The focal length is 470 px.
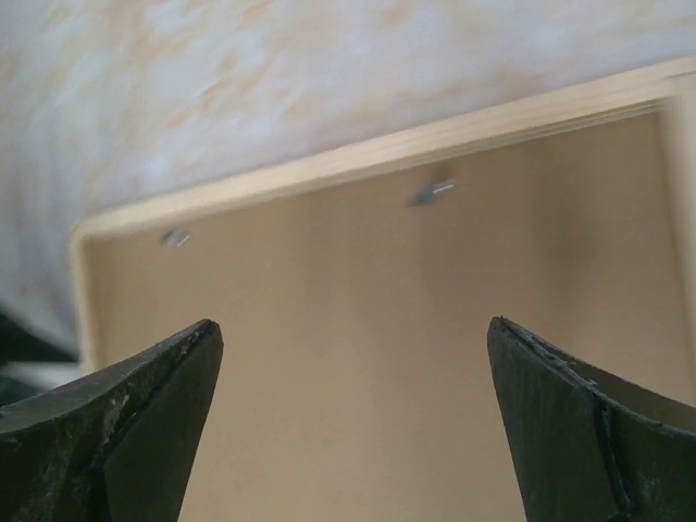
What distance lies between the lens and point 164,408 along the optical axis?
0.105m

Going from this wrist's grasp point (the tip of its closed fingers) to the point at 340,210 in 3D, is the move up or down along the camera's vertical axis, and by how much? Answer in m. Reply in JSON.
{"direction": "up", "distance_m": 0.052}

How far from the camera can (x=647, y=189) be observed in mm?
204

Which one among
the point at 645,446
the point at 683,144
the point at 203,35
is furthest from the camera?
the point at 203,35

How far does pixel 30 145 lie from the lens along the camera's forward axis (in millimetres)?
451

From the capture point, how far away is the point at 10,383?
14.34 inches

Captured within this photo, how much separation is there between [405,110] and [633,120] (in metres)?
0.114

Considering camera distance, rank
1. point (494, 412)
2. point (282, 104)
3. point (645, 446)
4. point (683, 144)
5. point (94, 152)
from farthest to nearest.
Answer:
point (94, 152) → point (282, 104) → point (494, 412) → point (683, 144) → point (645, 446)

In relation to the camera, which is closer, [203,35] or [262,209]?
[262,209]

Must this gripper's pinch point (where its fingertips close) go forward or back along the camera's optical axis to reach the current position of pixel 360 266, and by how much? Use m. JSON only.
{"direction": "forward", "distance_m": 0.130}

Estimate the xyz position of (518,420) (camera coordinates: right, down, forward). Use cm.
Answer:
(4.4, 4.1, 11.8)

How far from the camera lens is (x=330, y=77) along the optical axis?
285 mm

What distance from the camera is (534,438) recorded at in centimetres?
10.7

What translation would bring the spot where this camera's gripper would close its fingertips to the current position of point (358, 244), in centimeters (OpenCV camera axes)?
(0.4, -3.1, 13.0)

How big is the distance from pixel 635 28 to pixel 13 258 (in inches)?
21.30

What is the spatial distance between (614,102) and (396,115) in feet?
0.362

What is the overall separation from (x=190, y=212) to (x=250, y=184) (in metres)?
0.059

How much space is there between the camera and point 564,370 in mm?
98

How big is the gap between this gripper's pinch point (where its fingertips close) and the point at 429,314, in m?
0.118

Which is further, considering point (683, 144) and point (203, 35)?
point (203, 35)

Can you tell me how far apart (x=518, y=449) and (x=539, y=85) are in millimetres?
180

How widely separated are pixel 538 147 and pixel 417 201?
0.068m

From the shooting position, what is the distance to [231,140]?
32.5 cm

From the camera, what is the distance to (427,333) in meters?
0.259

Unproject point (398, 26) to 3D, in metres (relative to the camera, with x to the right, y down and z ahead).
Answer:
(0.029, -0.131, 0.262)

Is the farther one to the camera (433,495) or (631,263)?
(433,495)

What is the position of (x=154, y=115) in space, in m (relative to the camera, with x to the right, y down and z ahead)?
(-0.147, -0.111, 0.364)
